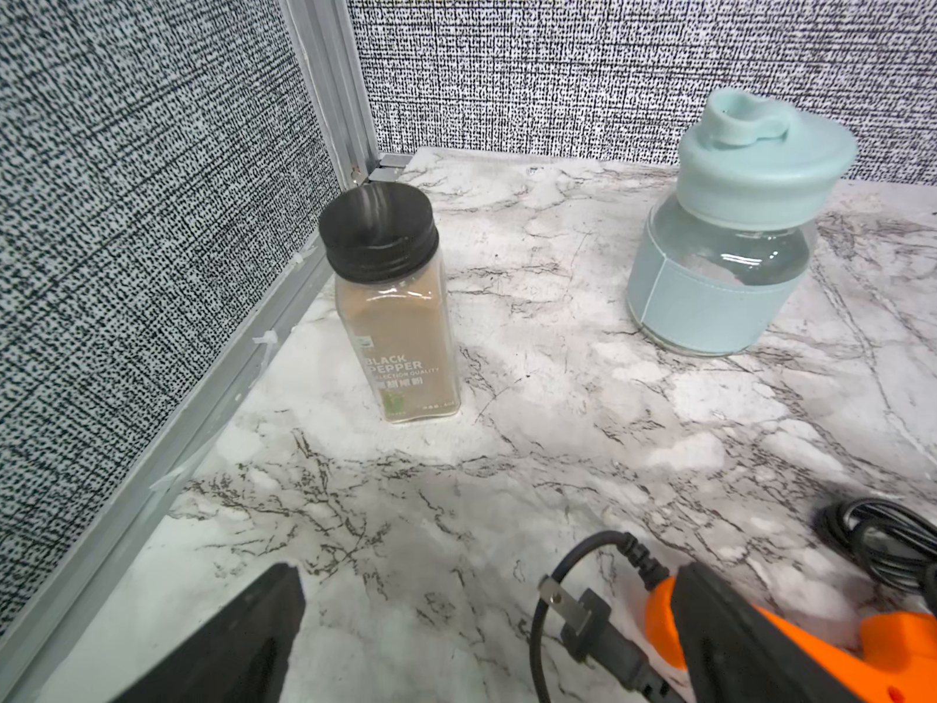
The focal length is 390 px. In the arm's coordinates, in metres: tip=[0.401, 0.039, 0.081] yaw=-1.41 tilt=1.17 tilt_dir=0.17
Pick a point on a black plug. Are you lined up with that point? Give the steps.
Black plug: at (590, 635)
Spot straight below the gripper: (484, 632)
Offset right in the image ≈ 0.034 m
Offset up in the image ≈ -0.005 m
Image right, in the arm's axes = (cos(yaw), sin(yaw)) = (cos(-1.41), sin(-1.41)) = (0.160, -0.987)
Image up, in the arm's axes = (-sin(yaw), cos(yaw)) = (0.987, 0.160)
Move = offset right · image right + offset up · image up = 0.034 · (0.160, -0.987) + (-0.005) · (0.987, 0.160) = (0.001, -0.034) m
New position = tip + move = (0.401, 0.039) + (0.001, -0.034) = (0.402, 0.005) m
Distance to move = √(0.001² + (-0.034)²) = 0.034 m
Lined up (within 0.02 m)? 0.034 ≥ 0.02, so no
